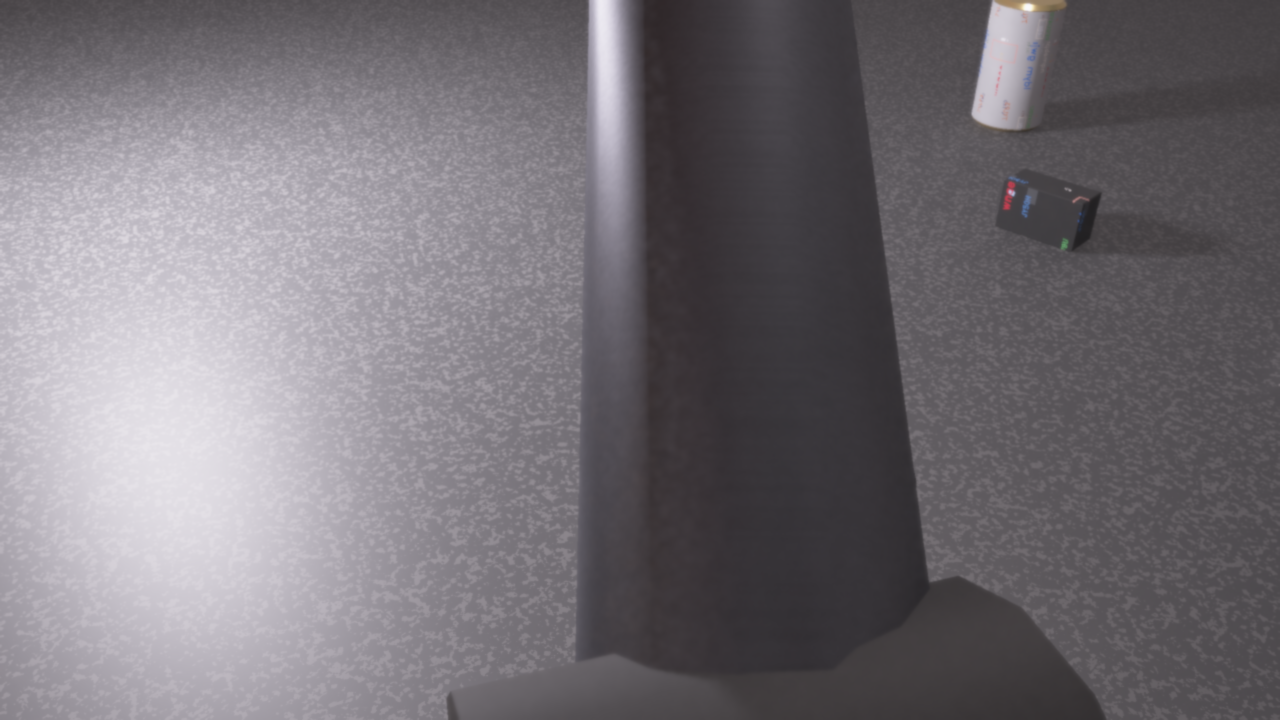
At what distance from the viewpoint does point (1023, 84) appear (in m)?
1.05

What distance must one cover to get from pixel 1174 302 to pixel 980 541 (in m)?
0.33

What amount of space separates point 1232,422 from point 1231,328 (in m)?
0.12

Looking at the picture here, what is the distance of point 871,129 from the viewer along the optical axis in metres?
1.08

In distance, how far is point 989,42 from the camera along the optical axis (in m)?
1.05

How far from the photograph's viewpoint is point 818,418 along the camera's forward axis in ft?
0.55

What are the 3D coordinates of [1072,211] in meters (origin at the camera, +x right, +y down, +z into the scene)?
(0.331, -0.114, 0.850)

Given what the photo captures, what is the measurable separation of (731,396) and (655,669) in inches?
1.64

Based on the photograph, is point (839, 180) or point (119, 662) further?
point (119, 662)

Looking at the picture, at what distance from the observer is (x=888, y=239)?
0.88 metres

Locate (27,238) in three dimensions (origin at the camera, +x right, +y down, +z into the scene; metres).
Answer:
(-0.472, -0.094, 0.856)

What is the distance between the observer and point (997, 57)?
1.05m

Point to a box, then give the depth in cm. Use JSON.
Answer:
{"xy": [1048, 209], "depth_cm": 86.4}

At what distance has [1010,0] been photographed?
3.367 feet

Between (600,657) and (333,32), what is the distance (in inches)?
50.66

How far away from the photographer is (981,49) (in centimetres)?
130.5

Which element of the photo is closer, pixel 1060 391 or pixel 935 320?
pixel 1060 391

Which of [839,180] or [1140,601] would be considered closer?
[839,180]
